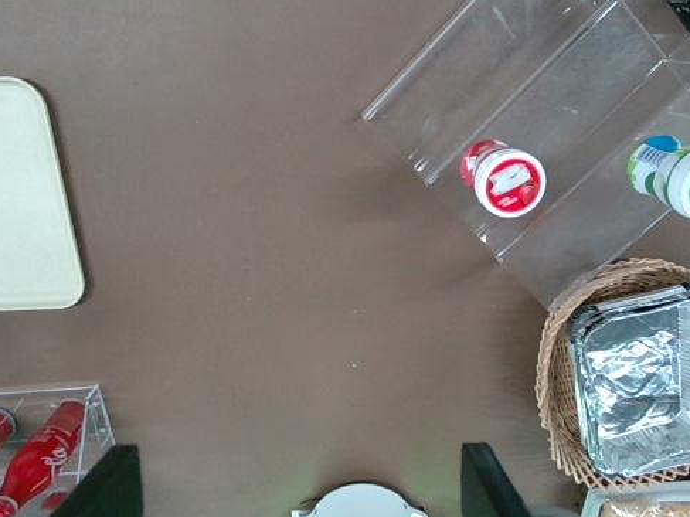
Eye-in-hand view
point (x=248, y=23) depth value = 55.7 centimetres
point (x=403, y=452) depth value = 73.4 centimetres
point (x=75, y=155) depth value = 59.6 centimetres
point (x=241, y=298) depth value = 65.5 centimetres
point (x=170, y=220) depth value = 62.1 centimetres
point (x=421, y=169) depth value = 60.7 centimetres
